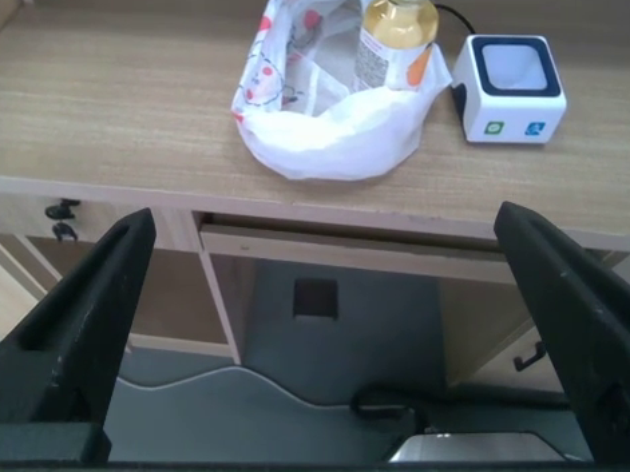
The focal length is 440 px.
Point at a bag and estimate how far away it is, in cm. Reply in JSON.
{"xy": [323, 131], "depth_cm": 41.8}
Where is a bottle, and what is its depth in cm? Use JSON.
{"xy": [403, 19], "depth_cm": 38.2}
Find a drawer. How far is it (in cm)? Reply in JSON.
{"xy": [12, 211], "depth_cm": 54.2}
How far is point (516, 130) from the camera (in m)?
0.481
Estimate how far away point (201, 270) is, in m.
1.063
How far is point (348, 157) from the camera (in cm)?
42.7
